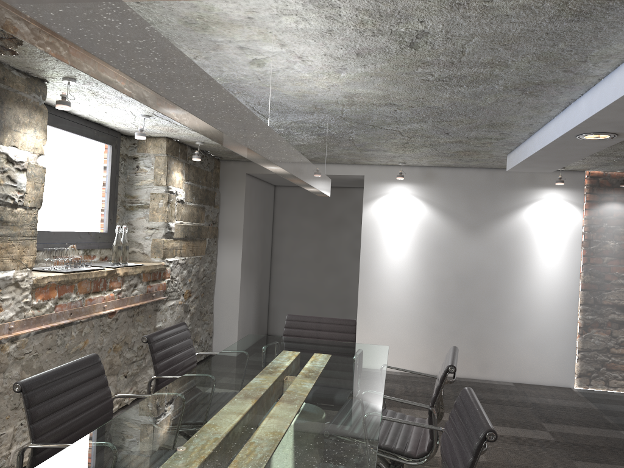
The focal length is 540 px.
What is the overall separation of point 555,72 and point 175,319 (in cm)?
372

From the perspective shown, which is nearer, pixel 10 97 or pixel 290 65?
pixel 290 65

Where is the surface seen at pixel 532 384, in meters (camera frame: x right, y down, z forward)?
(2.21, 1.50, 5.40)

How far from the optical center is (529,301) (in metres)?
5.42

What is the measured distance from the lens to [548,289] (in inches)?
212

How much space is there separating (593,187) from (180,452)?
187 inches

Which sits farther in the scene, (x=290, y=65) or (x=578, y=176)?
(x=578, y=176)

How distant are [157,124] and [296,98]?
4.85 ft

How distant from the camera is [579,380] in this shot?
5209 millimetres

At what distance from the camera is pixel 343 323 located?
11.6ft

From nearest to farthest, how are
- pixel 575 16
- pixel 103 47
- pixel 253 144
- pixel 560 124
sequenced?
pixel 103 47 < pixel 253 144 < pixel 575 16 < pixel 560 124

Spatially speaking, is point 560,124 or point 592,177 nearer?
point 560,124

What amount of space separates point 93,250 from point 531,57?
3.40 metres

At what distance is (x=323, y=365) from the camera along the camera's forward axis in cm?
278

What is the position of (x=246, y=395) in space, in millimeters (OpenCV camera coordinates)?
(-267, 660, 2204)

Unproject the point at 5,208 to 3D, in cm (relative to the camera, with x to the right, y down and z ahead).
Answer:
(-156, -13, 275)

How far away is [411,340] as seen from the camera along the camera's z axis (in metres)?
5.61

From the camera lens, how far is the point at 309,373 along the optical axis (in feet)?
8.58

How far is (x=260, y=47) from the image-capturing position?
2254 mm

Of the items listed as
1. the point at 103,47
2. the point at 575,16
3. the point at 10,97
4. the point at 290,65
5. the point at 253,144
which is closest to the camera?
the point at 103,47

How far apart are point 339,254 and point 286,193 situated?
1085 mm

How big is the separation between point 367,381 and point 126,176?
3055 mm

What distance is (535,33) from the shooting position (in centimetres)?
196
